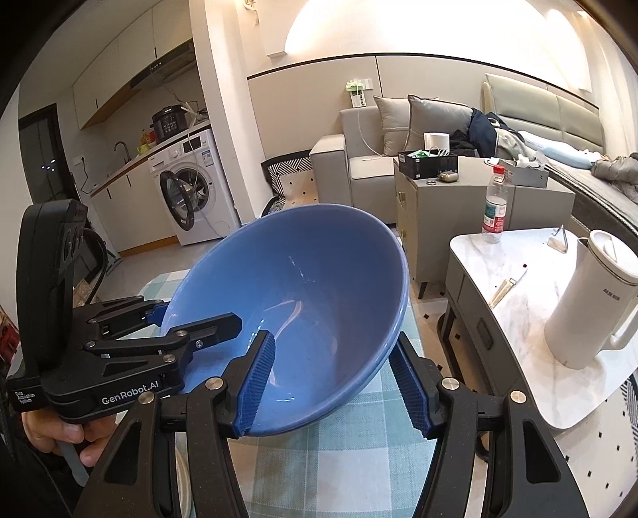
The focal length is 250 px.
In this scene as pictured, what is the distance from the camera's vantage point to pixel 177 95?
1.341m

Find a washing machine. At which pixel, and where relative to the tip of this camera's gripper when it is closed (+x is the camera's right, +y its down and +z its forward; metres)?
(195, 191), offset (-0.933, -0.619, 1.314)

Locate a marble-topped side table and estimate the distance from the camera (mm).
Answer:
[530,279], 459 mm

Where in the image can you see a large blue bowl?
(303, 279)

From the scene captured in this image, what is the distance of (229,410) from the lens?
0.066 m

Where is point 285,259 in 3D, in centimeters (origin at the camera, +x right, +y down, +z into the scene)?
(-3.9, -1.3, 20.8)

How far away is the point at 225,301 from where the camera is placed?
0.190m

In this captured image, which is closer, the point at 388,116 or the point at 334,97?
the point at 388,116

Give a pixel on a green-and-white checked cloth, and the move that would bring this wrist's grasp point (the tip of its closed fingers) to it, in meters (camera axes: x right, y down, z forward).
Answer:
(359,458), offset (0.030, 0.160, 0.078)

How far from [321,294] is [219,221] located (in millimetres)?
1705

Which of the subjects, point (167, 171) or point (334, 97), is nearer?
point (167, 171)

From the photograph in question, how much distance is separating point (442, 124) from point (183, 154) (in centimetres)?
167.4

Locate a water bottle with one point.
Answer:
(495, 199)

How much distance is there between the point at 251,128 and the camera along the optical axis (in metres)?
1.577

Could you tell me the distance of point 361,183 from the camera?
4.054ft

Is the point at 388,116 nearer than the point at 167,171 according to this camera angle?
No

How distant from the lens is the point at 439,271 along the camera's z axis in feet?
2.705

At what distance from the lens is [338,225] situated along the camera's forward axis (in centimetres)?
18.3

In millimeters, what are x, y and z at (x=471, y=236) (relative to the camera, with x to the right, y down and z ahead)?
(424, -119, 640)

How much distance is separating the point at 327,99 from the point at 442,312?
1.701 metres

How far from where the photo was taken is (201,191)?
4.885 ft

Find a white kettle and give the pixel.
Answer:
[590,295]

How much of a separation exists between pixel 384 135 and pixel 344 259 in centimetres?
165.1
